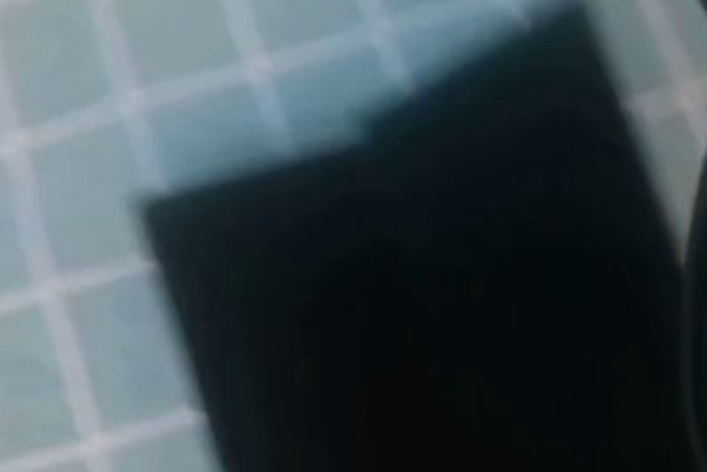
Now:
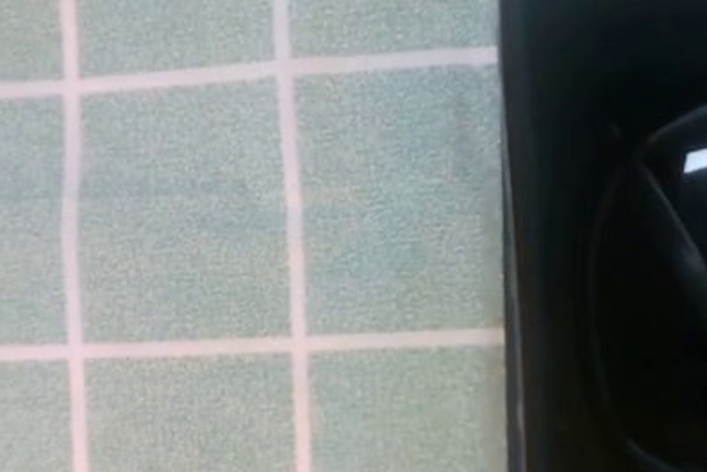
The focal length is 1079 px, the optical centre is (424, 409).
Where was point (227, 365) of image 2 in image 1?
out of view
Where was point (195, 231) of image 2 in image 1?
[22, 408]
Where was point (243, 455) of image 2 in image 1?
out of view
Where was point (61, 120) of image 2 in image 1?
out of view
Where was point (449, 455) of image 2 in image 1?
out of view
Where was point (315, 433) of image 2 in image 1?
out of view
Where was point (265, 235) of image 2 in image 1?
[66, 401]
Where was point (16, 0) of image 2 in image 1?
out of view
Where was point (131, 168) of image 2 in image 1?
out of view
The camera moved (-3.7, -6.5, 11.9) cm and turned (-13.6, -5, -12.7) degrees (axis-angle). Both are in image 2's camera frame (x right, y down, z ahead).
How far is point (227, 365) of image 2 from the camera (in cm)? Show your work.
In image 1: out of view, so can't triangulate
Depth by eye ≈ 19.3 cm
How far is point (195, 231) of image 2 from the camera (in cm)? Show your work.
In image 1: (22, 408)
Lens distortion: small
Corrected for the turn = (22, 408) rotated by (13.6, 5, 12.7) degrees = (151, 72)
Shift in y = 72 − 231 = -159 px
Pixels from centre = 72 − 409 = -337 px
Depth = (focal length × move down − pixels from centre × move ahead) ÷ shift = (1079 × (-6.5) − (-337) × 11.9) ÷ (-159) = (-7013.5 − (-4010.3)) ÷ (-159) = -3003.2 ÷ (-159) = 18.9 cm
